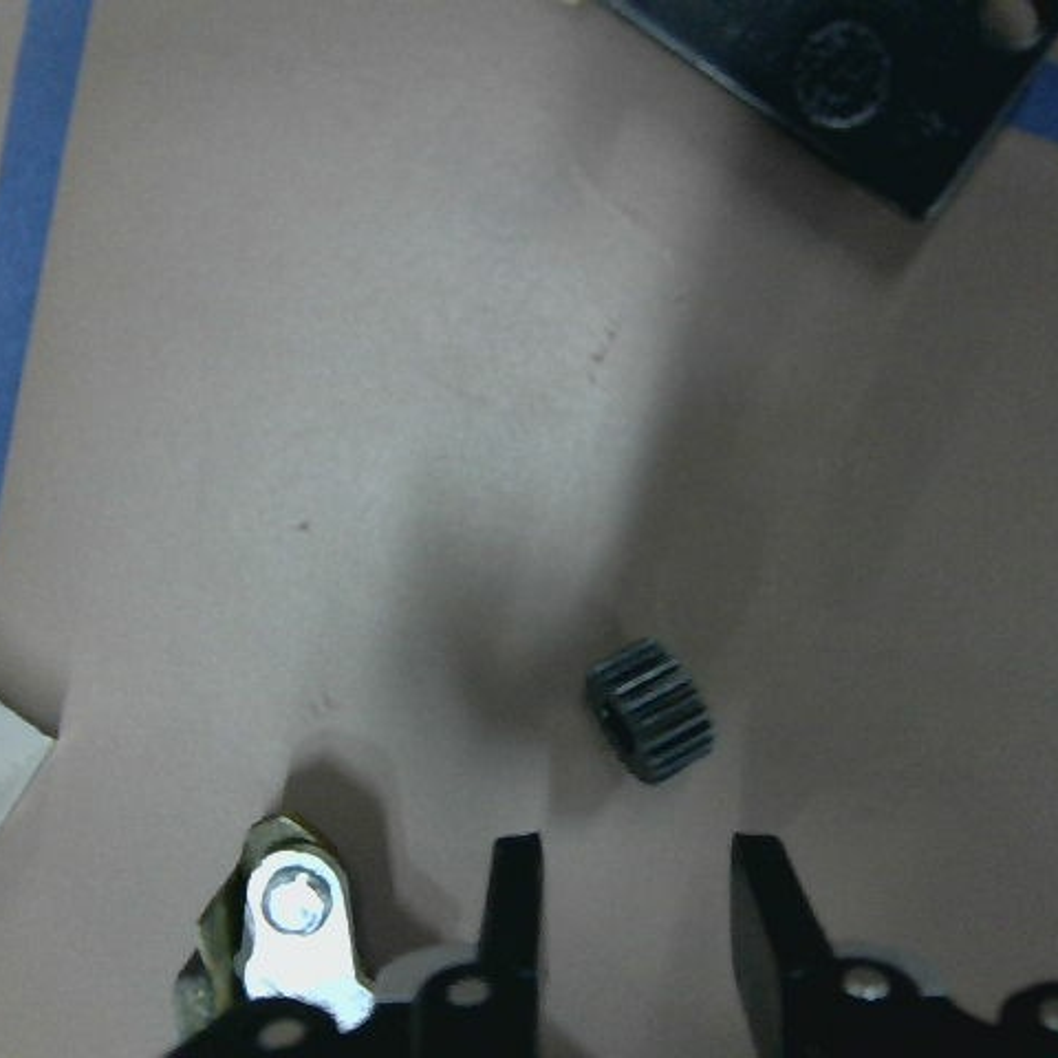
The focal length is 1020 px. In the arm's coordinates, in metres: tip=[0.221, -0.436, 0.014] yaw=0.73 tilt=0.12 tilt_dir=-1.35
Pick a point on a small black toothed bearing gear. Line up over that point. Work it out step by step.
Small black toothed bearing gear: at (646, 704)
Where the gripper would land: (634, 820)
Gap right in the picture ~ 0.002 m
Gap up in the picture ~ 0.025 m
Picture right, in the arm's axes = (cos(yaw), sin(yaw)) = (cos(0.73), sin(0.73)) = (0.745, 0.667)
Picture up, in the arm's axes = (-sin(yaw), cos(yaw)) = (-0.667, 0.745)
Move = gap right * picture right + gap up * picture up = 0.002 * (0.745, 0.667) + 0.025 * (-0.667, 0.745) = (-0.015, 0.020) m
Target = tip + move = (0.221, -0.436) + (-0.015, 0.020) = (0.206, -0.416) m
Distance to move = sqrt((-0.015)**2 + 0.020**2) = 0.025 m
Already lined up (within 0.02 m)? 0.025 >= 0.02, so no
